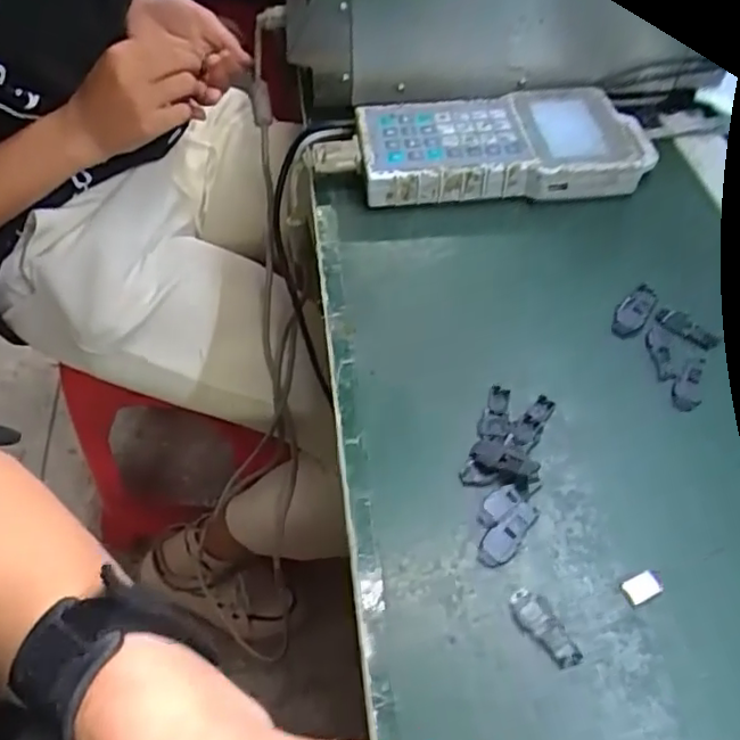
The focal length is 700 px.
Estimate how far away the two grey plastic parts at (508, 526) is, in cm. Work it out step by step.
Edges: (504, 485), (504, 564)
Real span ≈ 4.1 cm
Span in the image = 564 − 485 = 79 px
Distance = focal length × real span / span in the image = 700 × 4.1 / 79 = 36.3 cm
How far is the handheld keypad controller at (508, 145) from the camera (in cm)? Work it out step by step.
Edges: (362, 166), (654, 145)
Real span ≈ 22.8 cm
Span in the image = √((654 − 362)² + (166 − 145)²) = 293 px
Distance = focal length × real span / span in the image = 700 × 22.8 / 293 = 54.5 cm
